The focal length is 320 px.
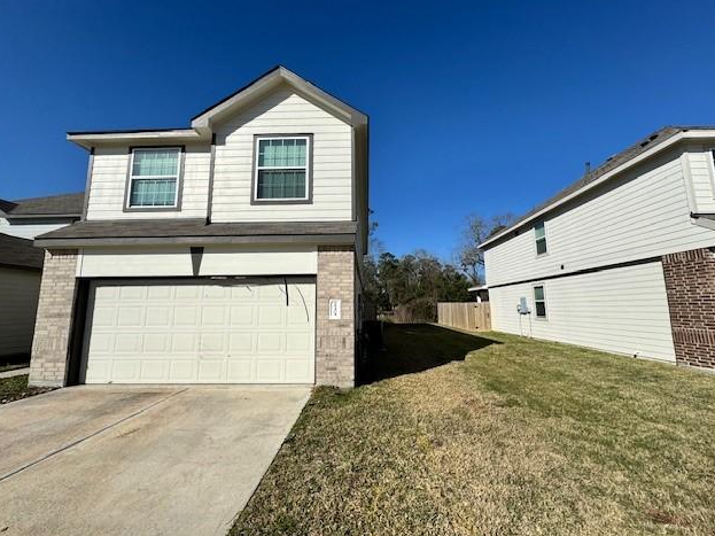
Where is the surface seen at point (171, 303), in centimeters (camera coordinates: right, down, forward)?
(-410, 79, 703)

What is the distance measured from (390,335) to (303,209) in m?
11.0

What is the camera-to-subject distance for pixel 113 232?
7.19 meters

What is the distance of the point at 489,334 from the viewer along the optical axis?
16.9 metres

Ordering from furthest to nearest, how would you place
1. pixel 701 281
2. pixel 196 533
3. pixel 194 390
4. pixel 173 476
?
pixel 701 281 > pixel 194 390 > pixel 173 476 > pixel 196 533

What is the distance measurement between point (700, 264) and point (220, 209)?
11644 millimetres

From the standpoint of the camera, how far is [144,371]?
6877mm

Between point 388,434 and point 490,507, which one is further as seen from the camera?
point 388,434

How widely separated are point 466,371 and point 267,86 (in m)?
8.67

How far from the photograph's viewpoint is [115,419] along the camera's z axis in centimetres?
490

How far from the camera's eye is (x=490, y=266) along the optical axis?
19.7 meters

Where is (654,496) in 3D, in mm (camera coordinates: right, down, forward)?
(2704, 2079, 2844)

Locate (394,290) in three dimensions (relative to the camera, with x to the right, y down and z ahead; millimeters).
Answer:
(4014, 2530, 34598)

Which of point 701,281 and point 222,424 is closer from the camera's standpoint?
point 222,424

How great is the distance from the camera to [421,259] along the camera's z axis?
1425 inches

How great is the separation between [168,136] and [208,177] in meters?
1.40

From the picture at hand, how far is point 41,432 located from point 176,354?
2.50 m

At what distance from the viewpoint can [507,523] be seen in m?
2.50

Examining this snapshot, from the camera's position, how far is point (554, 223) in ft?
43.5

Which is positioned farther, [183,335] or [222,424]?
[183,335]

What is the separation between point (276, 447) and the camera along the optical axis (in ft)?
12.9

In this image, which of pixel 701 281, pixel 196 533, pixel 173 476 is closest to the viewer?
pixel 196 533

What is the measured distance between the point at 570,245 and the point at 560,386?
25.2 ft
